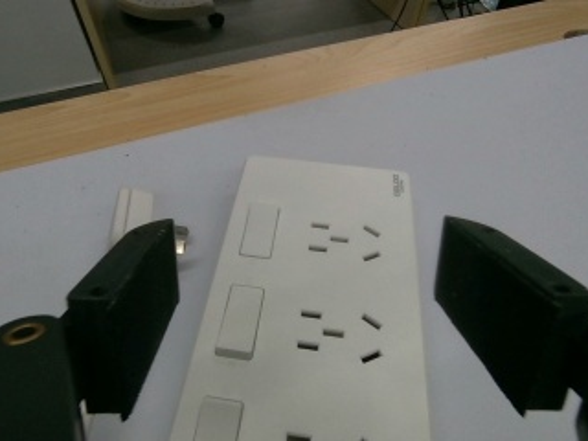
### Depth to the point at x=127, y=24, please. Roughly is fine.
155 centimetres

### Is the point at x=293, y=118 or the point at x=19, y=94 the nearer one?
The point at x=293, y=118

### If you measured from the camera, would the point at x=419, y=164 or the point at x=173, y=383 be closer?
The point at x=173, y=383

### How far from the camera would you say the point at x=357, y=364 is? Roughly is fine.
15 centimetres

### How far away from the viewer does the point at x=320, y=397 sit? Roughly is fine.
14 centimetres

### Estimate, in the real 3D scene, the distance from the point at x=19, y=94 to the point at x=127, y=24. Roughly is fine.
59 centimetres

